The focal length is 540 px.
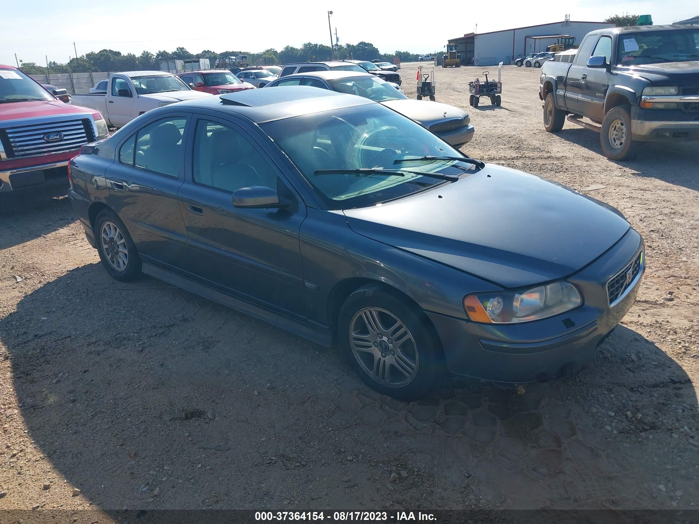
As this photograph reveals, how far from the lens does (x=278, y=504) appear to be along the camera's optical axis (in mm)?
2650

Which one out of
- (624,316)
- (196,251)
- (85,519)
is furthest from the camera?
(196,251)

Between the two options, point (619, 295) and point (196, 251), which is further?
point (196, 251)

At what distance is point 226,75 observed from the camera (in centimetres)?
1952

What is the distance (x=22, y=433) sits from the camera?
3311mm

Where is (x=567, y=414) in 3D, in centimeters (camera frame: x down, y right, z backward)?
(87, 125, -310)

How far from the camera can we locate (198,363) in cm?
393

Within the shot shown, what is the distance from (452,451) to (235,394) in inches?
57.0

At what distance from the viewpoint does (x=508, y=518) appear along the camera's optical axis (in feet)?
8.14

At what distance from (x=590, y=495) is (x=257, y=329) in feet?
8.69

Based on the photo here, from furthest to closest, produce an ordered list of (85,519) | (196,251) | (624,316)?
(196,251), (624,316), (85,519)

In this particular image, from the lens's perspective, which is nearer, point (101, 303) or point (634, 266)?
point (634, 266)

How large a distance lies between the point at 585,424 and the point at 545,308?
0.75m

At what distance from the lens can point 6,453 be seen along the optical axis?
3156 millimetres

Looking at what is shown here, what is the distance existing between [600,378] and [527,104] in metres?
16.1

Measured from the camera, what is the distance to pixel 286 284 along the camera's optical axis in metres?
3.64

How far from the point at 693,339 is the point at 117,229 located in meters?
4.84

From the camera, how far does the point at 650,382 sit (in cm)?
330

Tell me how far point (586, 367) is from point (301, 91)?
313 centimetres

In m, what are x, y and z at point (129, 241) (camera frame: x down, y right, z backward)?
(-0.19, -2.03, -4.99)

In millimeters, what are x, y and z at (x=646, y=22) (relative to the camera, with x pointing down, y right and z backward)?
(-4506, 5594, -10195)

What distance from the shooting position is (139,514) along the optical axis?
2645 millimetres
